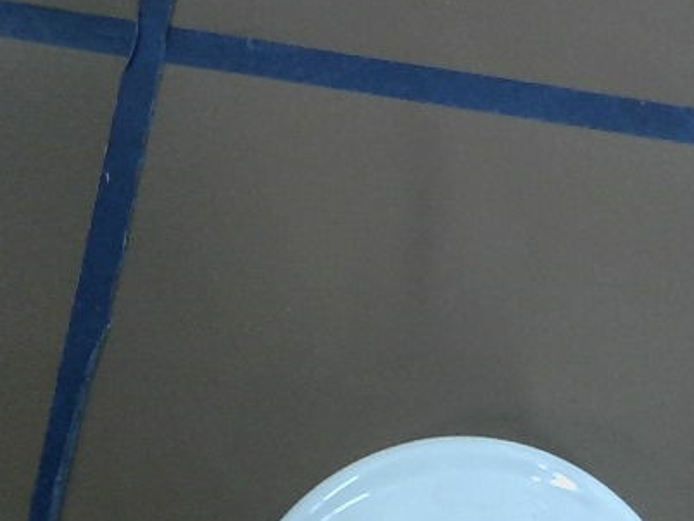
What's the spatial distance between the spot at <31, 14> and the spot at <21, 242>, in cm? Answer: About 5.8 cm
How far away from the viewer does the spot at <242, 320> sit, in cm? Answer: About 19.8 cm
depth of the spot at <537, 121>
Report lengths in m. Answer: About 0.199 m
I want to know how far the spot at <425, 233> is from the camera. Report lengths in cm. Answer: About 19.7 cm
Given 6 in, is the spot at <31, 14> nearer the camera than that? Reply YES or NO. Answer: NO
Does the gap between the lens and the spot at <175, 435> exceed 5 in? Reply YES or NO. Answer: YES
